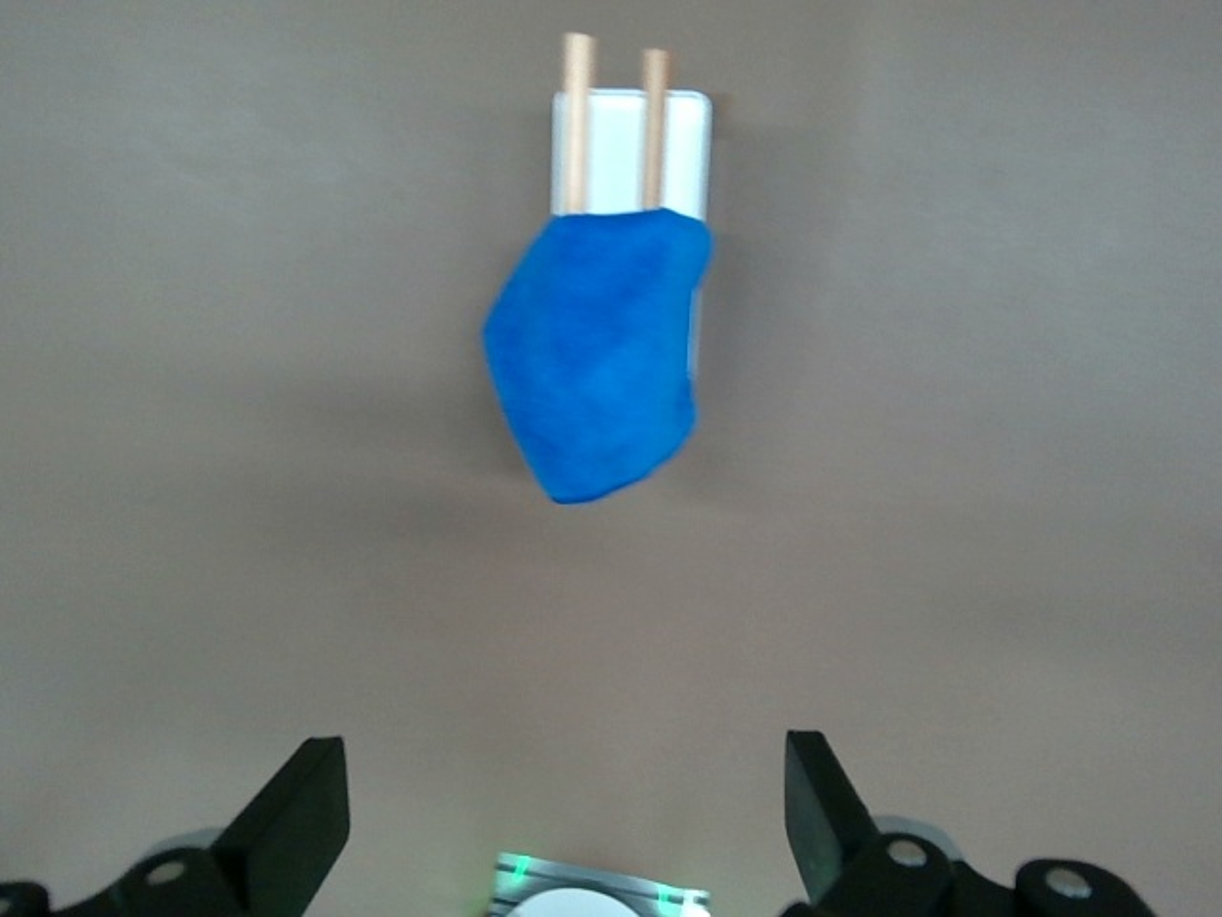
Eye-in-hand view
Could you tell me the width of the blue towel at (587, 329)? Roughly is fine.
about 5 in
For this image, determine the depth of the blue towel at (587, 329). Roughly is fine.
about 16 in
